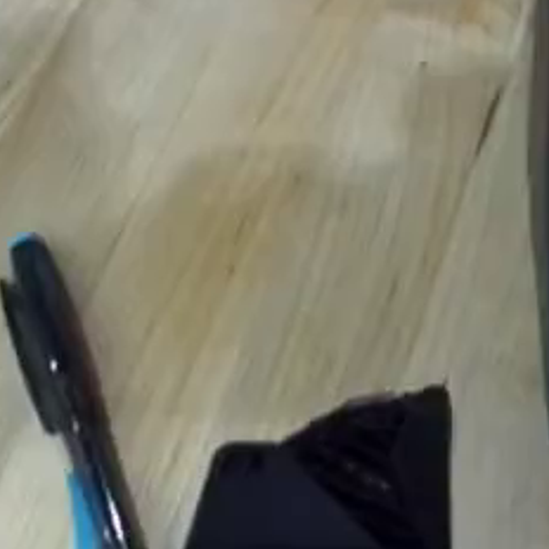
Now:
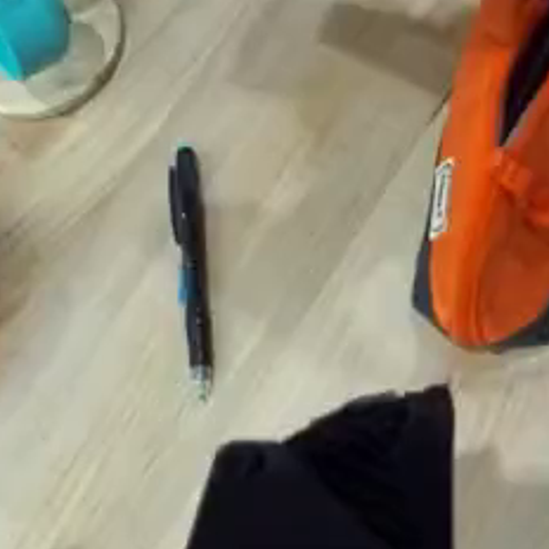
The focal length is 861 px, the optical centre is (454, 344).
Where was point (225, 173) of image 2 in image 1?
[112, 285]
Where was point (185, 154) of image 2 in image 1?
[31, 251]
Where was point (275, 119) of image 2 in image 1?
[197, 168]
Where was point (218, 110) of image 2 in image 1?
[76, 166]
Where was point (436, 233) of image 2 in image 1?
out of view
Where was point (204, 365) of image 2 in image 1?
out of view
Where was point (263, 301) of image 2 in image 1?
hidden
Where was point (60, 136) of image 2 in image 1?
out of view
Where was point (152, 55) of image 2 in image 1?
out of view
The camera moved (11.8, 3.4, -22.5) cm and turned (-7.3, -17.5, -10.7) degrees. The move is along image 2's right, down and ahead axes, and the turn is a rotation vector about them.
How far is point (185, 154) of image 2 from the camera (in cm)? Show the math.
In image 1: (31, 251)
Lens distortion: small
Corrected for the turn = (31, 251) rotated by (7.3, 17.5, 10.7) degrees = (347, 102)
Shift in x = 347 - 185 = 162 px
Pixels from centre = 347 - 454 = -107 px
Depth = (focal length · move right - pixels from centre · move ahead) / shift = (861 · 11.8 - (-107) · (-22.5)) / 162 = (10159.8 - 2407.5) / 162 = 7752.3 / 162 = 47.9 cm
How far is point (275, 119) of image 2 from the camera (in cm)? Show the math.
In image 1: (197, 168)
Lens distortion: small
Corrected for the turn = (197, 168) rotated by (7.3, 17.5, 10.7) degrees = (509, 38)
Shift in x = 509 - 275 = 234 px
Pixels from centre = 509 - 454 = 55 px
Depth = (focal length · move right - pixels from centre · move ahead) / shift = (861 · 11.8 - 55 · (-22.5)) / 234 = (10159.8 - (-1237.5)) / 234 = 11397.3 / 234 = 48.7 cm
